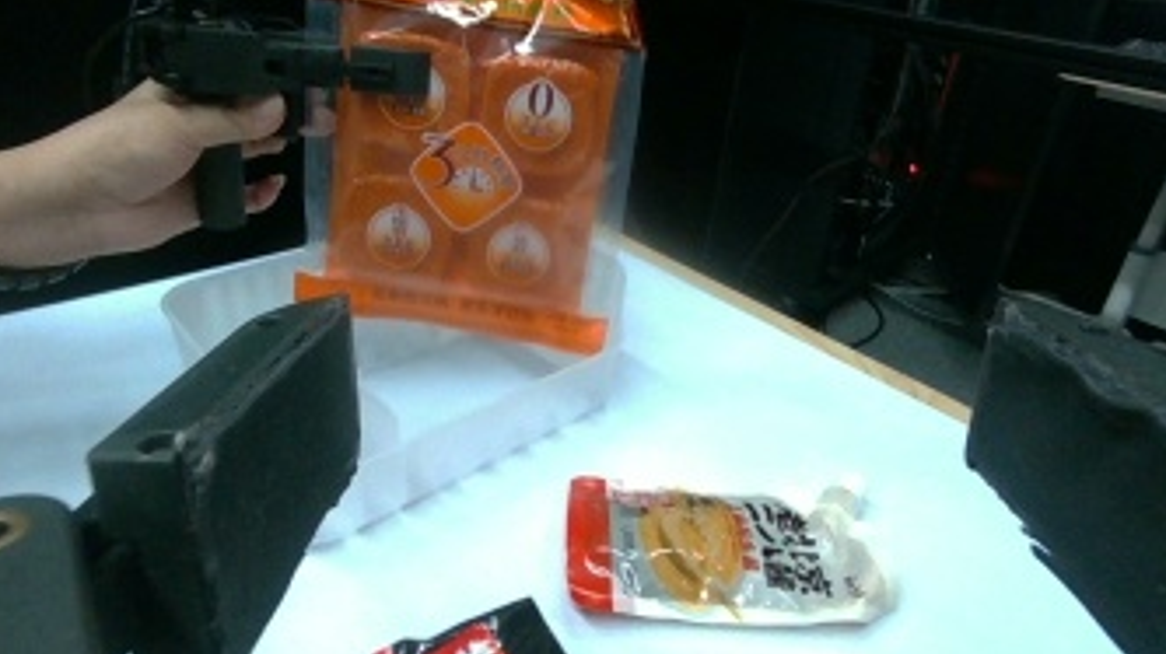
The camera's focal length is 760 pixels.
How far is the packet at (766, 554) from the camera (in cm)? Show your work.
Real span ~ 15.2 cm
Edge pixels: (570, 546), (874, 559)
Span in the image = sqrt((874 - 570)**2 + (559 - 546)**2) = 304 px
Distance from the camera = focal length * real span / span in the image = 760 * 15.2 / 304 = 38.0 cm
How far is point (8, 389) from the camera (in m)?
0.46
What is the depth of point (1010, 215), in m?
1.63
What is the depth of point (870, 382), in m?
0.54
